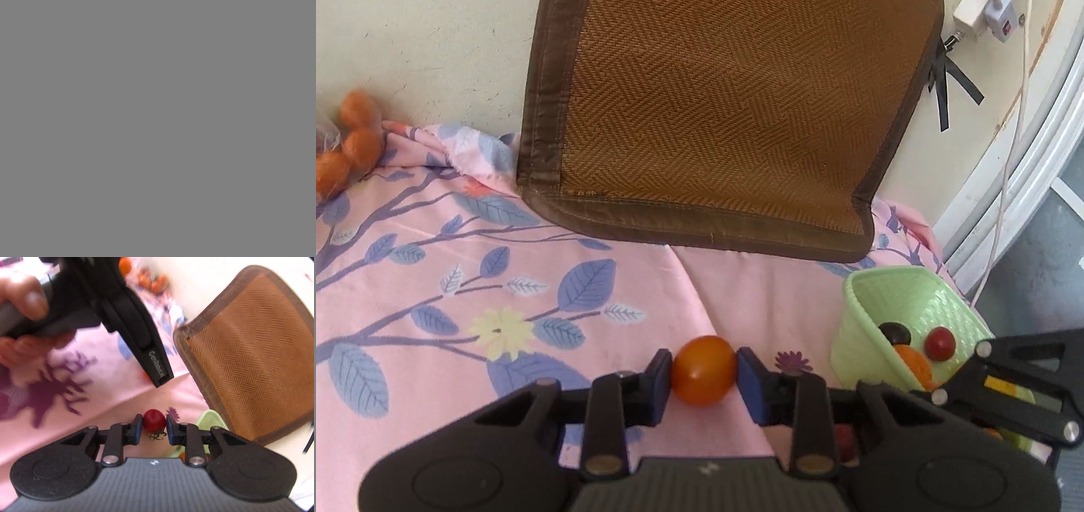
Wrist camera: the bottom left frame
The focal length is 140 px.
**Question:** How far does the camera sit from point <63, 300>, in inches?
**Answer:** 2.6 inches

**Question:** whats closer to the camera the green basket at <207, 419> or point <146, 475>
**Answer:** point <146, 475>

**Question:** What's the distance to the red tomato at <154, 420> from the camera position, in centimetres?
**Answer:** 13.5 centimetres

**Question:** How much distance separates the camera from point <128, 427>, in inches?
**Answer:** 4.0 inches

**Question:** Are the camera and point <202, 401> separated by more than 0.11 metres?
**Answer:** yep

